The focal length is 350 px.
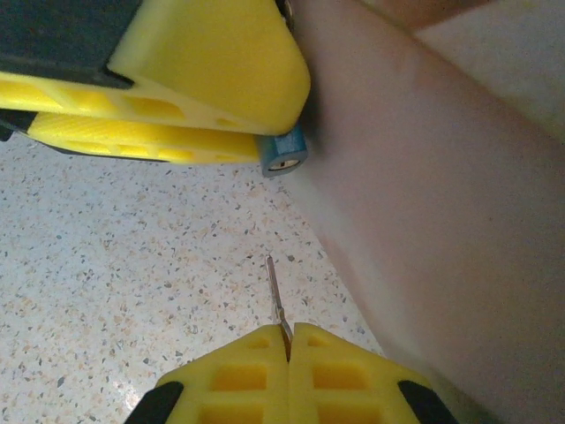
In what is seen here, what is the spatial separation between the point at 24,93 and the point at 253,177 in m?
0.153

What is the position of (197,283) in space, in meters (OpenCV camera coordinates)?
(-0.047, 0.037, 0.189)

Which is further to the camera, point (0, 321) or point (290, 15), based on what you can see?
point (0, 321)

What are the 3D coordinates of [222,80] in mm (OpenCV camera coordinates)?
(-11, -24, 62)

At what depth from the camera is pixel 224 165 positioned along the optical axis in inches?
8.70

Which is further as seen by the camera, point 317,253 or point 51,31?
point 317,253

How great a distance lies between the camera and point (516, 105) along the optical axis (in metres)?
0.040

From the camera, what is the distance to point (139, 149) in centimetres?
10.2

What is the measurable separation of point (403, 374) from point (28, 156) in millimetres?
307

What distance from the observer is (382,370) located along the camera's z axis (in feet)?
0.219

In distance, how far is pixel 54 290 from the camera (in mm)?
207

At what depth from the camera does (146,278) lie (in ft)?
0.647

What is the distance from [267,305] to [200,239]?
0.186 feet

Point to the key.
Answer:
(275, 296)

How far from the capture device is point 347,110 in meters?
0.073

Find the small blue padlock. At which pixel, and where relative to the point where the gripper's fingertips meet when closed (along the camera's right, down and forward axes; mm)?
(284,158), offset (-1, -48, -11)

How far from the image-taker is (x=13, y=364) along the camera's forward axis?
0.191 m

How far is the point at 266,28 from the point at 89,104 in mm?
36

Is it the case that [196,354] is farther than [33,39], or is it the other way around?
[196,354]
